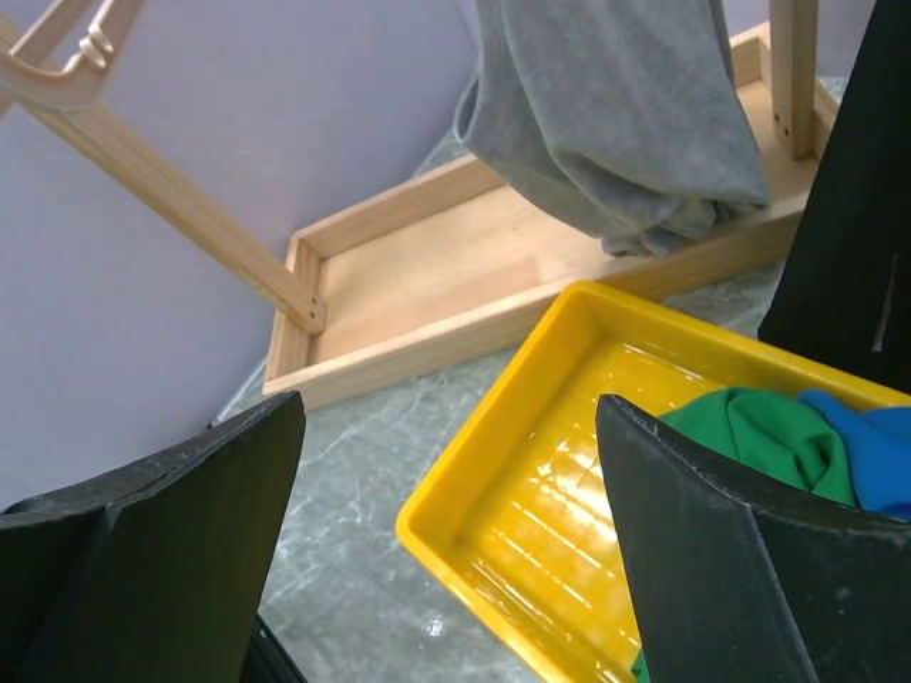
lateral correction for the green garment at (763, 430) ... right
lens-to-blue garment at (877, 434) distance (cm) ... 27.7
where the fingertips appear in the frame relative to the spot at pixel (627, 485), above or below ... above
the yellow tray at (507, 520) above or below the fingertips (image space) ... below
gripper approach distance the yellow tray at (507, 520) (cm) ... 9.0
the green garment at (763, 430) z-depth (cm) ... 30.8
